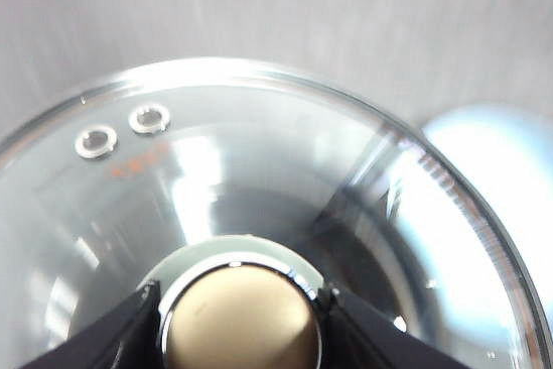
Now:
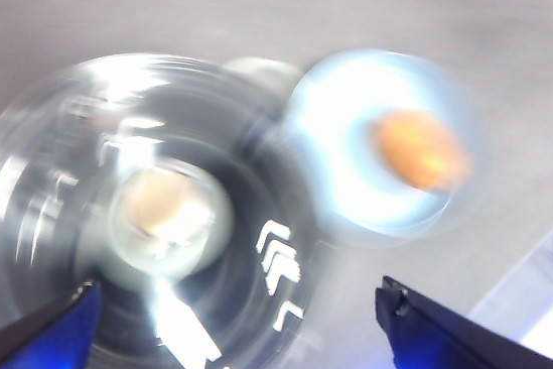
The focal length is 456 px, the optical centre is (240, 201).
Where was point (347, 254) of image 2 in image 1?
hidden
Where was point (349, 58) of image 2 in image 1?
[446, 127]
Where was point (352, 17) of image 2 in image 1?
[448, 81]
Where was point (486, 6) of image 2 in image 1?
out of view
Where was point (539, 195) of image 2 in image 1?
out of view
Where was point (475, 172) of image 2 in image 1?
out of view
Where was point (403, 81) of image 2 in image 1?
[513, 152]
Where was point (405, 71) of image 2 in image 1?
[515, 140]
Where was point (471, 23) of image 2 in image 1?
out of view
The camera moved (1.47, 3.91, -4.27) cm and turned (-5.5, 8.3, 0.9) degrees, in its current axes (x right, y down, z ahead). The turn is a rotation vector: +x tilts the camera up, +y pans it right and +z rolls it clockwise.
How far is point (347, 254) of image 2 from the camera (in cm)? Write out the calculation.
Same point in image 1: hidden, so can't triangulate
Depth ≈ 46.2 cm
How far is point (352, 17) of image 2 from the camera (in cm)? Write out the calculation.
Same point in image 1: (448, 81)
Lens distortion: small
Without the rotation = (448, 81) rotated by (5.5, -8.3, -0.9) degrees = (375, 38)
Shift in x = 375 - 352 = 23 px
Pixels from centre = 375 - 240 = 135 px
Depth = (focal length · move right - pixels from centre · move ahead) / shift = (456 · 1.47 - 135 · (-4.27)) / 23 = (670.32 - (-576.45)) / 23 = 1246.77 / 23 = 54.2 cm
